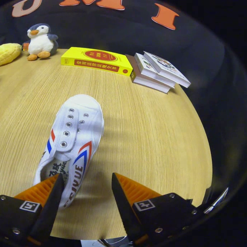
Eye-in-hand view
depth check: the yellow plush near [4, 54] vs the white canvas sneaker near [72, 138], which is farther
the yellow plush

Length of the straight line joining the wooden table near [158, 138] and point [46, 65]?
about 460 mm

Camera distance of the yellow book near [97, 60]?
about 351 mm

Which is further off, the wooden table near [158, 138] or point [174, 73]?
point [174, 73]

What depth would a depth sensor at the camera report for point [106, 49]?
about 560 mm

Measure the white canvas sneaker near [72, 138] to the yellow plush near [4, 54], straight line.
about 516 mm

